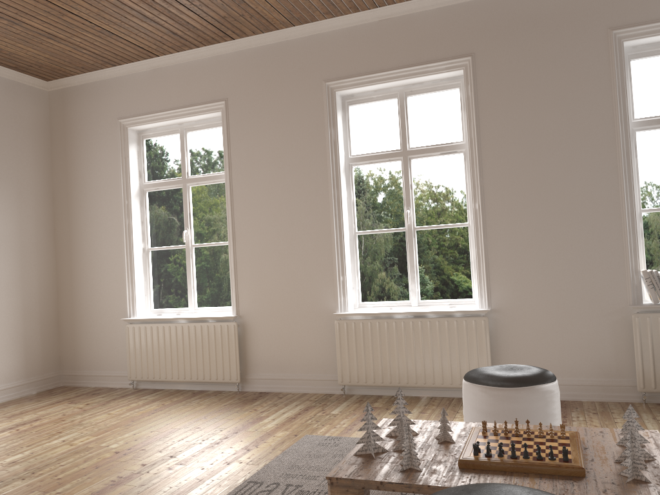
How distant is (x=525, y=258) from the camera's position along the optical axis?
4.22 meters

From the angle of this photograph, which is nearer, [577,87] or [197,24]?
[577,87]

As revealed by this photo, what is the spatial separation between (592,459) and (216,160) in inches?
166

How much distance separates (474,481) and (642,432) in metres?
0.91

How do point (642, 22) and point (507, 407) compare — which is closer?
point (507, 407)

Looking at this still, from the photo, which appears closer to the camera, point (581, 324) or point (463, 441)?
point (463, 441)

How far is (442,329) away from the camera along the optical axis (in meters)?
4.36

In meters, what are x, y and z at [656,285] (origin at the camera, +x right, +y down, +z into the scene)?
(2.22, 0.26, 3.89)

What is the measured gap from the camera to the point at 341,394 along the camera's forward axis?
4.70 meters

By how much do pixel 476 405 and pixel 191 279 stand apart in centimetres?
325

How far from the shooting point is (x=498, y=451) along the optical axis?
7.05 ft

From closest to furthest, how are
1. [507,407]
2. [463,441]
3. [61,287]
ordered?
[463,441]
[507,407]
[61,287]

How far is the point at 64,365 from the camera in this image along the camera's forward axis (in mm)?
5800

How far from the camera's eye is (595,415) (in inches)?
145

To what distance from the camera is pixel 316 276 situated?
482cm

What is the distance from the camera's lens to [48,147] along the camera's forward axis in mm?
5858

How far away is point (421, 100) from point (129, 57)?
8.95 ft

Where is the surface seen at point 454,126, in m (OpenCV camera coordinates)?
(1.01, -0.98, 4.62)

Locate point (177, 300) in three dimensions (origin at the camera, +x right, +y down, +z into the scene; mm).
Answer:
(-1484, 511, 5564)

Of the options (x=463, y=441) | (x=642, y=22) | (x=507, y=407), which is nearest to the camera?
(x=463, y=441)

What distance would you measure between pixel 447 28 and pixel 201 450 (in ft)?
11.5

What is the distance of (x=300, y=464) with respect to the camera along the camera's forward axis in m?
3.09

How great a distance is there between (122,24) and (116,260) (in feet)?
7.17
